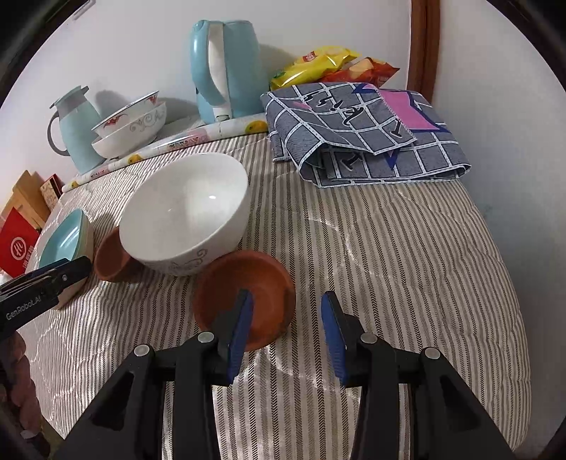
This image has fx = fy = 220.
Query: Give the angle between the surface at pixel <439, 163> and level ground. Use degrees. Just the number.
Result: 32
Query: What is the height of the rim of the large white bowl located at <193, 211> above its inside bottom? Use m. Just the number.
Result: 0.047
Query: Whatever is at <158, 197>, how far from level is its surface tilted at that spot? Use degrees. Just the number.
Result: 57
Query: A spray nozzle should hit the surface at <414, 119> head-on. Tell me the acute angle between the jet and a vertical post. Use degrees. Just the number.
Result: 25
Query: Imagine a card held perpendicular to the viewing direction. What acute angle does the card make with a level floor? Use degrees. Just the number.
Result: 38
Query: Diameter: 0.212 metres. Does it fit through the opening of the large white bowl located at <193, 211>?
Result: no
